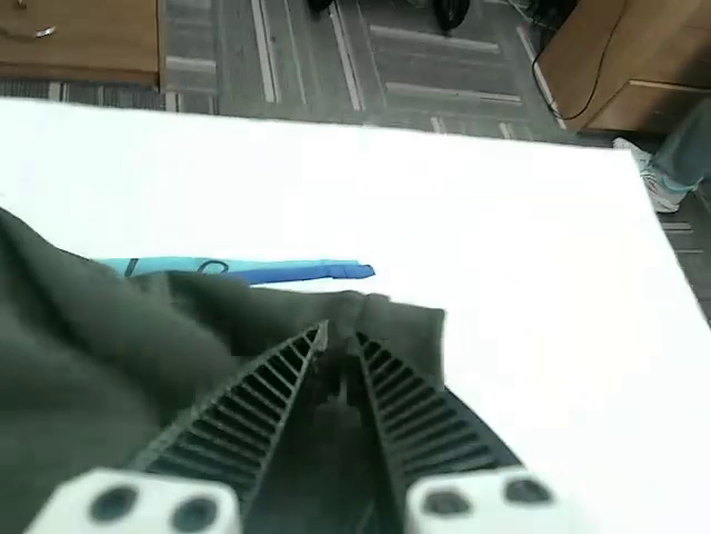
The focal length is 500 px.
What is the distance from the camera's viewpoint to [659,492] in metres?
0.266

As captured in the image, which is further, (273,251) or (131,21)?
(131,21)

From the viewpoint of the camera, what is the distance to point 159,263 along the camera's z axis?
23.1cm

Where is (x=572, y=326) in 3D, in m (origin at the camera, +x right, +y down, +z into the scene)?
(0.121, 0.035, 0.296)

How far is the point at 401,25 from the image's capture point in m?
1.526

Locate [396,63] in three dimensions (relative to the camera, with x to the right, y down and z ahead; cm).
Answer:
(8.3, -58.3, 144.0)

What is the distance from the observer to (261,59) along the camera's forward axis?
1309 mm

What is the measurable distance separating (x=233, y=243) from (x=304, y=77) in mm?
1177

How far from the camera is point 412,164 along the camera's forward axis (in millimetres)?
315

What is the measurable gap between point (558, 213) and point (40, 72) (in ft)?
3.804

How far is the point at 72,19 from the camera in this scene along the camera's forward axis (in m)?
1.078

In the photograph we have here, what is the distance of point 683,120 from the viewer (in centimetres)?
141.7

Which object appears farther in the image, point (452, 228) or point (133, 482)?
point (452, 228)

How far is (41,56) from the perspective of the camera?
1035 mm

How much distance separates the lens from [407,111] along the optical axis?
4.476ft

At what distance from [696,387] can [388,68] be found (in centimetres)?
129.6

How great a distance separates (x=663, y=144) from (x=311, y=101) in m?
1.042

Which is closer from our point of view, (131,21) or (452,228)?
(452,228)

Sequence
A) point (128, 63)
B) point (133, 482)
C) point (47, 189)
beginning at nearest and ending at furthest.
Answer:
1. point (133, 482)
2. point (47, 189)
3. point (128, 63)

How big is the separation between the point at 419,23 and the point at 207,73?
2.266 ft

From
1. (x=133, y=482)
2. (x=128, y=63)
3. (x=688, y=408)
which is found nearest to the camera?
(x=133, y=482)

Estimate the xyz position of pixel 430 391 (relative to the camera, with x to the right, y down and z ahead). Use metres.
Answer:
(0.013, 0.026, 0.104)

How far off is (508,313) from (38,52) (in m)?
1.167
